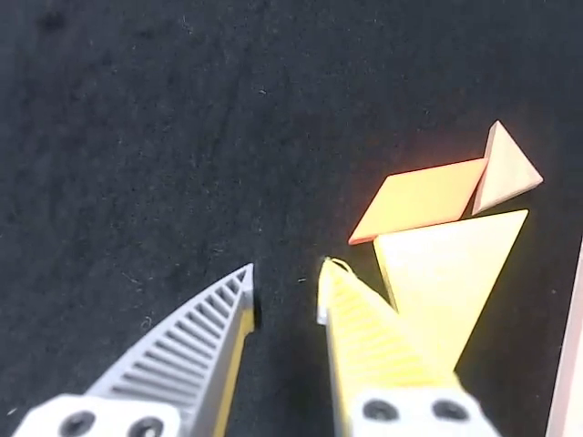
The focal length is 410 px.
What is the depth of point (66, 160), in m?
0.185
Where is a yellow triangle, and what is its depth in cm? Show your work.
Location: (445, 273)
Endpoints: (378, 237), (490, 290)
Span in the image = √((490 - 378)² + (290 - 237)²) = 124 px
Real span ≈ 4.9 cm
Depth = focal length × real span / span in the image = 410 × 4.9 / 124 = 16.2 cm
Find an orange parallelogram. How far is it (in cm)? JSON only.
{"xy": [419, 195], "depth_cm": 18.3}
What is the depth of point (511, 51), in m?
0.217
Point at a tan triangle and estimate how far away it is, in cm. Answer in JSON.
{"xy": [506, 168], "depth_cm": 18.6}
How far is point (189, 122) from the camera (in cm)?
19.5
